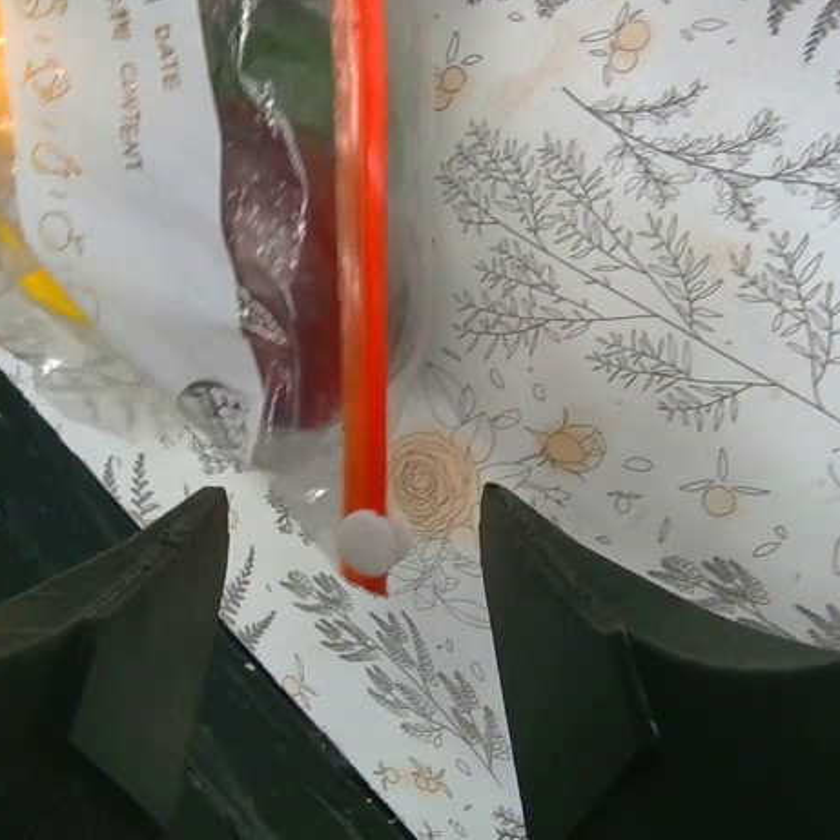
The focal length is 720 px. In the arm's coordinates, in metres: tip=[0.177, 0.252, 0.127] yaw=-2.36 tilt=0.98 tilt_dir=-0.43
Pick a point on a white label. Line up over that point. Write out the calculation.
White label: at (117, 137)
Where the gripper would land: (510, 471)
Gap right in the picture ≈ -0.064 m
Gap up in the picture ≈ 0.087 m
Picture right, in the arm's axes = (cos(yaw), sin(yaw)) = (cos(-2.36), sin(-2.36)) = (-0.710, -0.704)
Picture up, in the arm's axes = (-sin(yaw), cos(yaw)) = (0.704, -0.710)
Move = gap right × picture right + gap up × picture up = -0.064 × (-0.710, -0.704) + 0.087 × (0.704, -0.710) = (0.107, -0.017) m
Goal = tip + move = (0.177, 0.252) + (0.107, -0.017) = (0.284, 0.235) m
Length of the move = √(0.107² + (-0.017)²) = 0.108 m
Lined up before moving (within 0.02 m)? 0.108 ≥ 0.02, so no
